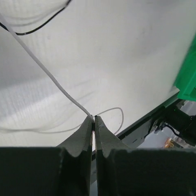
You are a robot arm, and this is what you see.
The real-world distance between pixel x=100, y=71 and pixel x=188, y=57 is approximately 28.0 cm.
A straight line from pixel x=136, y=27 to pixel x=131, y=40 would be 1.6 cm long.
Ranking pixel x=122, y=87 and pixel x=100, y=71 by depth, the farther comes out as pixel x=122, y=87.
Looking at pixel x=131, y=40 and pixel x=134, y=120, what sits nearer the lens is pixel x=131, y=40.
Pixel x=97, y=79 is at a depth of 21.1 cm.
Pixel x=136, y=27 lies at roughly 20.3 cm from the camera.
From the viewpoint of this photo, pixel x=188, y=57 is 38.0 cm away.
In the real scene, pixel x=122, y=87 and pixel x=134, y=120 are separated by 15.0 cm, point to point.
